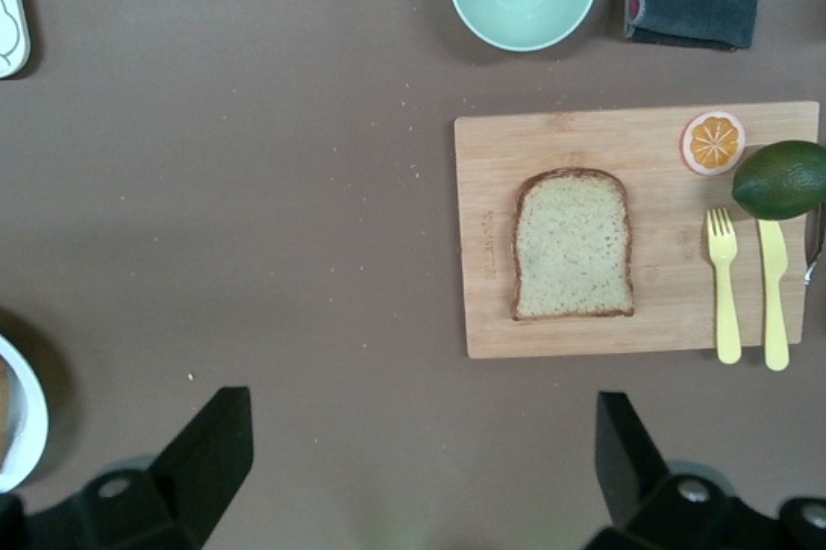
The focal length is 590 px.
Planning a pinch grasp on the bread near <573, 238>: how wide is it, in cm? Around 11.1 cm, I'd say.
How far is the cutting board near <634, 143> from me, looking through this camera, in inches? Roughly 21.0 in from the viewpoint.
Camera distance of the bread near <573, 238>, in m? It's about 0.551 m away.
